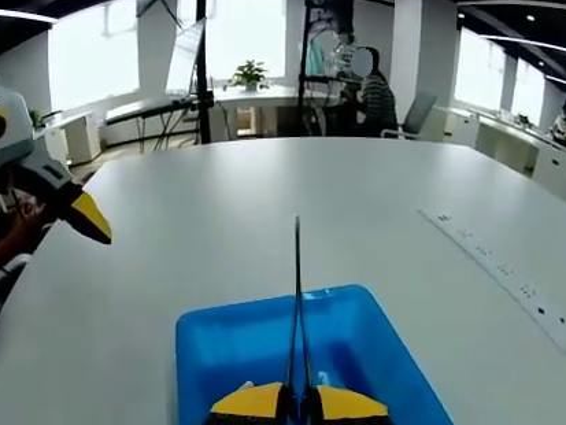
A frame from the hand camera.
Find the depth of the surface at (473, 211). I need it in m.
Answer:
Depth: 0.406 m.
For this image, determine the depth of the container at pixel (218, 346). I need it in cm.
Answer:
The container at pixel (218, 346) sits about 16.4 cm away.
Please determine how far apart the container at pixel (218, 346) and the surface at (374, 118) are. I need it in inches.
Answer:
Approximately 83.0 in.
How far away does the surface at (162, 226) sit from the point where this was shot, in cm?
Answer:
Its depth is about 35.1 cm.
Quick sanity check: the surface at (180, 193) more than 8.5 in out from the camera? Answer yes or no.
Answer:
yes
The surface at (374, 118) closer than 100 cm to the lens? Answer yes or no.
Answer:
no
